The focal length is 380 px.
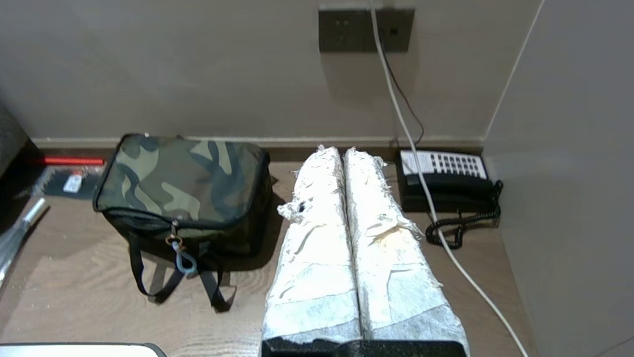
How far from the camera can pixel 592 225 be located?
545 millimetres

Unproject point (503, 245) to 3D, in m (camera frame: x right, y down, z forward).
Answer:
(0.405, 0.146, 0.825)

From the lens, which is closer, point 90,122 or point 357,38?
point 357,38

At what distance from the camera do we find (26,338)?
0.716m

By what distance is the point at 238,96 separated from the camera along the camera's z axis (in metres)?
0.852

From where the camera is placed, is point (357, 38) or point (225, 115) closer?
point (357, 38)

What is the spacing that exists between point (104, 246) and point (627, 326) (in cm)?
95.1

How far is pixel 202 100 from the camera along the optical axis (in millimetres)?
863

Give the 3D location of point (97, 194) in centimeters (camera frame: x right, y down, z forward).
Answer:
(-42.5, 3.1, 72.2)

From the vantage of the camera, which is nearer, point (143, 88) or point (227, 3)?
point (227, 3)

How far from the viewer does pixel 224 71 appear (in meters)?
0.800

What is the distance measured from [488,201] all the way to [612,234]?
345 millimetres

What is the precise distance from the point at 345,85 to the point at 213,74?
0.284 metres

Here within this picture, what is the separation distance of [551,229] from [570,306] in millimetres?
127

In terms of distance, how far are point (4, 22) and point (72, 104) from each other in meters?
0.205

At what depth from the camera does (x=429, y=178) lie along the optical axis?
2.790 ft

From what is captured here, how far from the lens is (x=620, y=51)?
499 millimetres

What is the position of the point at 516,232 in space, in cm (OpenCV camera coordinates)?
(40.4, 10.9, 77.0)

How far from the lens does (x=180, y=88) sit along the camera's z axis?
0.838 meters

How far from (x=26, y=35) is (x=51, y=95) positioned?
0.495 ft

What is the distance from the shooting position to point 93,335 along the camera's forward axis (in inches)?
28.27
